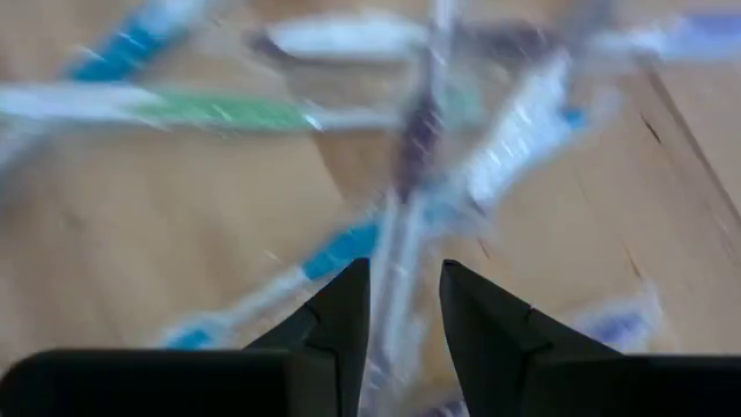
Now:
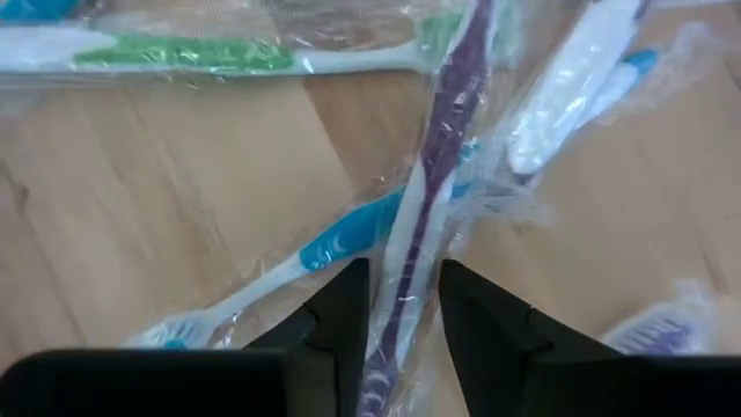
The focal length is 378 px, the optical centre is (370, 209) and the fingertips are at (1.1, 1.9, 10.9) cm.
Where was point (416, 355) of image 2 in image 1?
[404, 354]
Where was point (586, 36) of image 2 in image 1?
[525, 97]
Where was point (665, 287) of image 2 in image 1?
[604, 292]
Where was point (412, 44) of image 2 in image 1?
[396, 108]
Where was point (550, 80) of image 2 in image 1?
[498, 131]
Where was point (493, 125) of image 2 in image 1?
[455, 166]
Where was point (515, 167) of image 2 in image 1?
[475, 198]
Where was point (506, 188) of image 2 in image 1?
[468, 214]
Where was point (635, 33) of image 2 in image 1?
[563, 93]
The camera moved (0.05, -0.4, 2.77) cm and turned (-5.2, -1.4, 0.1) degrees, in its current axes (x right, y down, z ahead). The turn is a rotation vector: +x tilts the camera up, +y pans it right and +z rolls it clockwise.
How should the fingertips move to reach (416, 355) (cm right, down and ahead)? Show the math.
In image 1: (404, 354)
Lens distortion: small
Corrected for the turn = (404, 354) rotated by (5.2, 1.4, -0.1) degrees = (412, 316)
Parallax in y = 316 - 355 = -39 px
Pixels from centre = 316 - 209 = 107 px
Depth = (focal length · move down - pixels from centre · move ahead) / parallax = (378 · (-0.4) - 107 · 2.77) / (-39) = (-151.2 - 296.39) / (-39) = -447.59 / (-39) = 11.5 cm
Right of the camera = (x - centre x) · depth / focal length = (416 - 370) · 11.5 / 378 = 1.4 cm
Down from the camera = (y - centre y) · depth / focal length = (355 - 209) · 11.5 / 378 = 4.4 cm
Offset = (right, down, depth) - fingertips = (1.4, 4.4, 11.5) - (1.1, 1.9, 10.9) = (0.3, 2.5, 0.6) cm
Between the fingers? no
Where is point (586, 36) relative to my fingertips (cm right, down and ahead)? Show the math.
In image 1: (525, 97)
Lens distortion: small
Corrected for the turn = (525, 97) rotated by (5.2, 1.4, -0.1) degrees = (541, 57)
Parallax in x = 541 - 586 = -45 px
Pixels from centre = 541 - 370 = 171 px
Depth = (focal length · move right - pixels from centre · move ahead) / parallax = (378 · 0.05 - 171 · 2.77) / (-45) = (18.9 - 473.67) / (-45) = -454.77 / (-45) = 10.1 cm
Right of the camera = (x - centre x) · depth / focal length = (586 - 370) · 10.1 / 378 = 5.8 cm
Down from the camera = (y - centre y) · depth / focal length = (36 - 209) · 10.1 / 378 = -4.6 cm
Offset = (right, down, depth) - fingertips = (5.8, -4.6, 10.1) - (1.1, 1.9, 10.9) = (4.7, -6.5, -0.8) cm
Between the fingers? no
